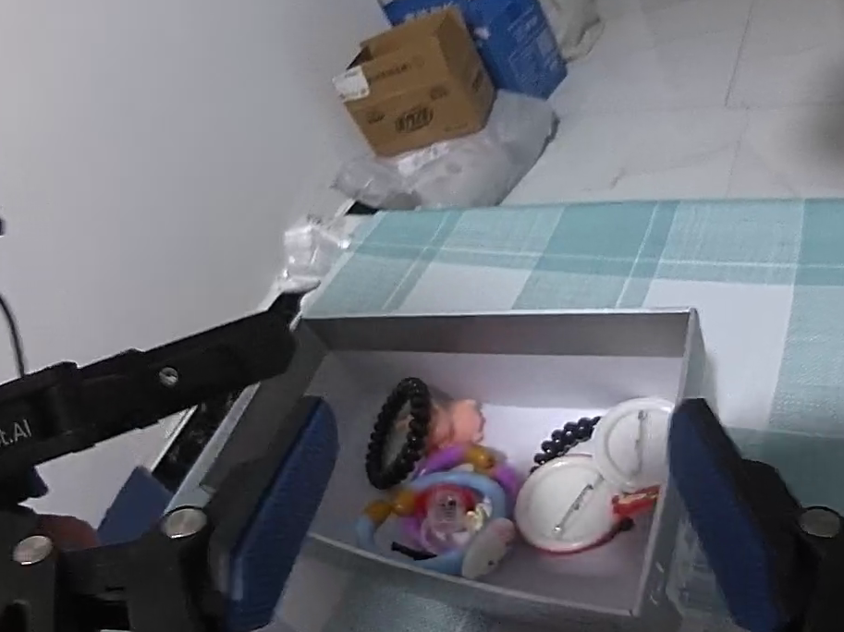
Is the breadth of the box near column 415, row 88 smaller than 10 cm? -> no
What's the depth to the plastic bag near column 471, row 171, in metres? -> Its depth is about 1.074 m.
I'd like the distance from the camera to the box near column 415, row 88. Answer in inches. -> That's 42.5 in.
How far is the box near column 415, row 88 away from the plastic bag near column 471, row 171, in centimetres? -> Straight line: 20.4 cm.
